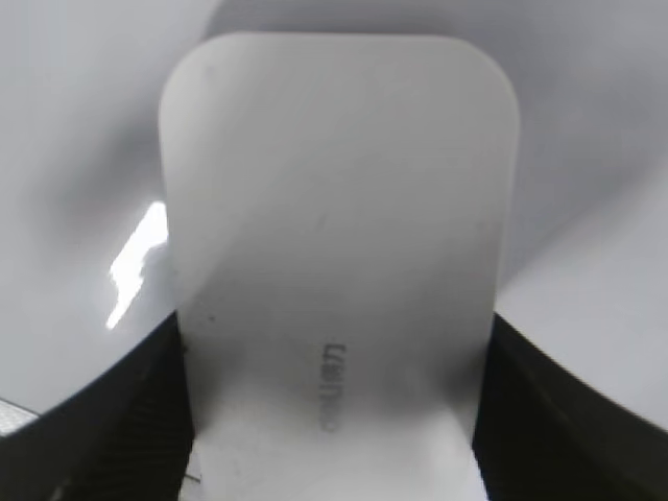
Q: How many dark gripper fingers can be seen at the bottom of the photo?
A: There are two dark gripper fingers.
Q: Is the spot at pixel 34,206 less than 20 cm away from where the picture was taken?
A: Yes
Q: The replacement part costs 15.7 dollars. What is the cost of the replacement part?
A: 15.7 dollars
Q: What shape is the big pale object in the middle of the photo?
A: It is a rectangle with rounded corners.
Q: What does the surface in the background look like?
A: It is a smooth, greyish surface with a bright patch of glare.
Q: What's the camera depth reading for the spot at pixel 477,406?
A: 10.5 cm
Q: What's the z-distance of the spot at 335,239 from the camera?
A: 9.2 cm
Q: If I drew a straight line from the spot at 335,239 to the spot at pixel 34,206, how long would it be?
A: 9.1 cm
